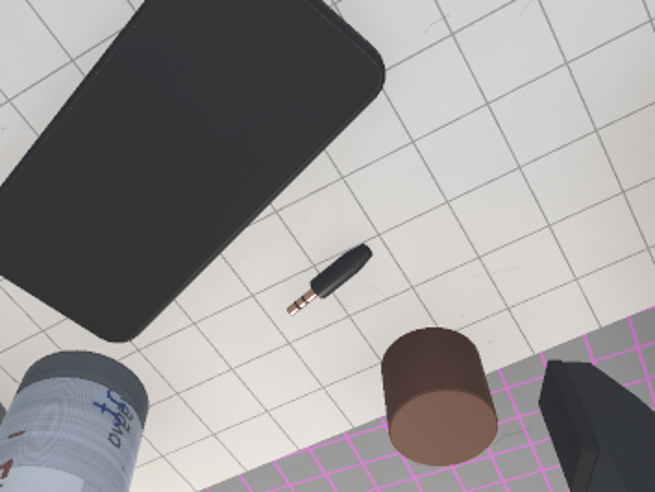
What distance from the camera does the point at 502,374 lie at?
30.0cm

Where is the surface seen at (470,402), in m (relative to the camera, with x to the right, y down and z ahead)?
(0.047, 0.051, 0.261)

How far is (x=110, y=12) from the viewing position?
0.722ft

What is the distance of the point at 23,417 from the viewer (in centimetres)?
26.2

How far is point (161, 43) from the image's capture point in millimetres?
217

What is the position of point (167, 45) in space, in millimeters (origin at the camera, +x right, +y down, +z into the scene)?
(-46, -57, 218)

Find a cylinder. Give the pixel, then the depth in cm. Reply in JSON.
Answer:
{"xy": [437, 398], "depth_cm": 26.0}

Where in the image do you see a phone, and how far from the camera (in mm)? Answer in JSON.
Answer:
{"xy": [176, 137], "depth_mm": 233}

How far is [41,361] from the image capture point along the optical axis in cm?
28.8

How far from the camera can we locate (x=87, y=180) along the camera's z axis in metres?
0.241

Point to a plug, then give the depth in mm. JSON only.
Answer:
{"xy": [333, 276], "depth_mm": 263}

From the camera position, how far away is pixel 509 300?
0.280 metres

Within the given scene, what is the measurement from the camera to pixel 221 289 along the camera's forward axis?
0.275 metres
